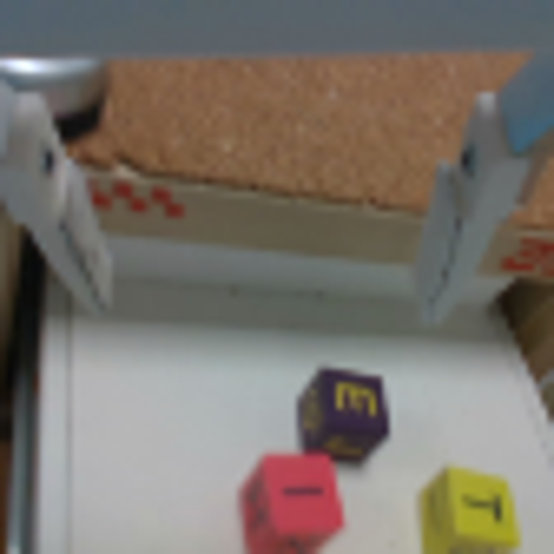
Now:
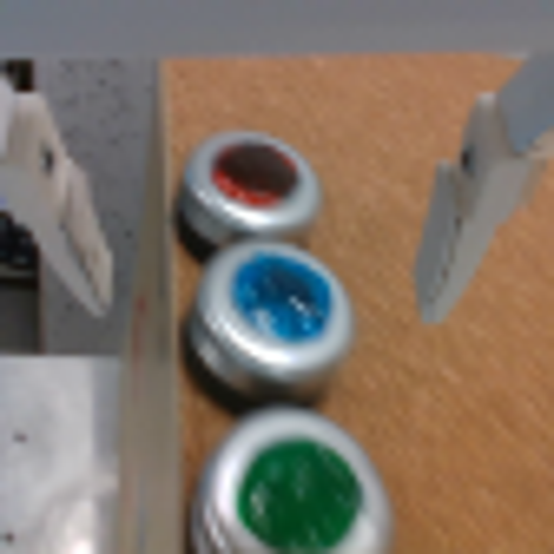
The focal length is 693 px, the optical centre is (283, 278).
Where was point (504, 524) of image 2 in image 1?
[240, 134]
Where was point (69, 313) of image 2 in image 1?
out of view
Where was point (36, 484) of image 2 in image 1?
out of view
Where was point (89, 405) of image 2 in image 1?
out of view
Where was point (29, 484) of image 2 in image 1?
out of view
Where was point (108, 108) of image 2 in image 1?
out of view
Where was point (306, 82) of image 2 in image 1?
out of view
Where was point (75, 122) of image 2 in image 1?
out of view
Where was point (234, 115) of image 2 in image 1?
out of view
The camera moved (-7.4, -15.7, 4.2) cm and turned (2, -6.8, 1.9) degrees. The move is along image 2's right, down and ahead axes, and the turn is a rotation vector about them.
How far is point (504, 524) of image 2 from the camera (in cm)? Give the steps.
Same point in image 1: (240, 134)
Lens distortion: small
Corrected for the turn = (240, 134) rotated by (-2, 6.8, -1.9) degrees = (318, 159)
Disparity in y = 159 - 524 = -365 px
Pixels from centre = 159 - 278 = -119 px
Depth = (focal length × move down - pixels from centre × move ahead) / disparity = (693 × (-15.7) - (-119) × 4.2) / (-365) = (-10880.1 - (-499.8)) / (-365) = -10380.3 / (-365) = 28.4 cm
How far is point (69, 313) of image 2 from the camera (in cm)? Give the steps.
Same point in image 1: out of view, so can't triangulate
Estimated depth ≈ 159.3 cm
